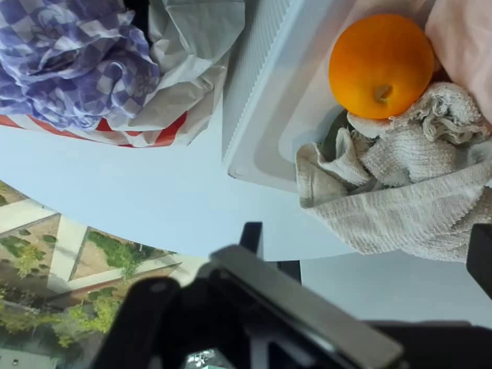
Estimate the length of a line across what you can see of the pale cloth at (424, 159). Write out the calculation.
Real size ≈ 16.8 cm
Edges: (345, 243), (476, 105)
Size in pixels = √((476 - 345)² + (243 - 105)²) = 190 px
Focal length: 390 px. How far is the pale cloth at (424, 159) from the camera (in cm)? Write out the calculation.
Depth = focal length × real size / size in pixels = 390 × 16.8 / 190 = 34.5 cm
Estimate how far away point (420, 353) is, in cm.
8.2
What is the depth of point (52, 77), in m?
0.336
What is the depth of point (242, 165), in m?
0.392
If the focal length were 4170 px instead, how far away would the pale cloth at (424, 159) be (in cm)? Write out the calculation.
Depth = focal length × real size / size in pixels = 4170 × 16.8 / 190 = 368.7 cm
